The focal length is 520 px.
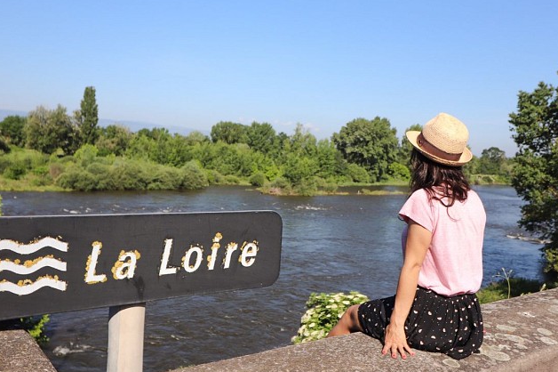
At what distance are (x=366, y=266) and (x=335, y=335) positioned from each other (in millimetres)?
17795

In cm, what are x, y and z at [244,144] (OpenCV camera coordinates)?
(-488, -588, 7439)

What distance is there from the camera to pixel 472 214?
229 cm

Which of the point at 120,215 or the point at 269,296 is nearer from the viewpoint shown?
the point at 120,215

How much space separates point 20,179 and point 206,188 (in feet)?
52.1

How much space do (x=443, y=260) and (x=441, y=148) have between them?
0.49 m

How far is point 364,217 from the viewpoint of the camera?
34.6 metres

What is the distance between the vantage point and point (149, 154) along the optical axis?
54.9m

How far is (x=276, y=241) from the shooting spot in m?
1.87

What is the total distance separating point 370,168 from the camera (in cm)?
7272

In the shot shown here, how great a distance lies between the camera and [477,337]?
7.21 ft

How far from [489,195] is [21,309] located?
214 feet

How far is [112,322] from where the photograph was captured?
164cm

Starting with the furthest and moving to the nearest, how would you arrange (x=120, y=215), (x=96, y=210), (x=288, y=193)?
(x=288, y=193)
(x=96, y=210)
(x=120, y=215)

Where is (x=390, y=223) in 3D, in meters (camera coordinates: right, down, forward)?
(6.74, 2.28, 32.14)

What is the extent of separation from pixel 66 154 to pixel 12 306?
5831 centimetres

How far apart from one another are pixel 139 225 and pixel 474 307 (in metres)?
1.54

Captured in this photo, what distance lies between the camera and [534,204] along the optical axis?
22.9m

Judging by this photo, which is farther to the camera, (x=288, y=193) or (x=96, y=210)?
(x=288, y=193)

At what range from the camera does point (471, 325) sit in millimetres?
2264

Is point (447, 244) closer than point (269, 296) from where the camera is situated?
Yes

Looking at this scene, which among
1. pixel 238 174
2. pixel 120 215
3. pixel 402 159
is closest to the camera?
pixel 120 215

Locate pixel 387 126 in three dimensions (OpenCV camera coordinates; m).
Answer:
(16.28, -8.87, 79.25)
